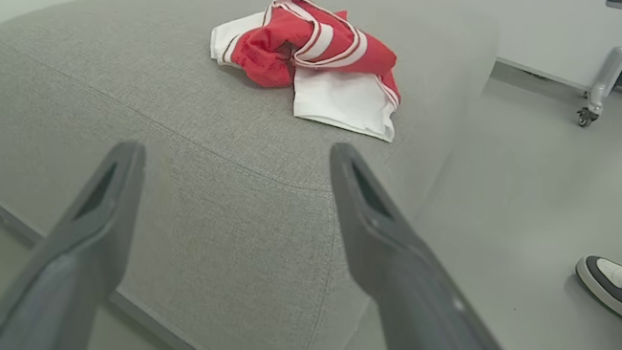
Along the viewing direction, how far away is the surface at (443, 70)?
It's 71.1 centimetres away.
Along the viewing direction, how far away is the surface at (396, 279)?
It's 8.6 centimetres away.
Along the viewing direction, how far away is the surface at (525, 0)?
It's 161.1 centimetres away.
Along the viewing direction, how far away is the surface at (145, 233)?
It's 44.1 centimetres away.
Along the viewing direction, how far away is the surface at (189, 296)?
It's 45.0 centimetres away.
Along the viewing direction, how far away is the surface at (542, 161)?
It's 132.1 centimetres away.
